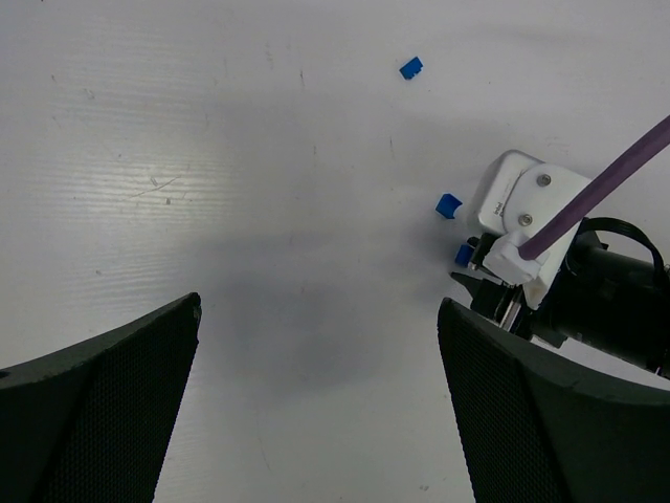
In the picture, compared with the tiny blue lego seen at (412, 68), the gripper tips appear lower.
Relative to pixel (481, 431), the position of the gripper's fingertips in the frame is higher.
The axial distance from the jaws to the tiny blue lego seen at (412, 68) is 9.4 in.
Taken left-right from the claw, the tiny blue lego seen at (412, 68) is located 2.6 in right.
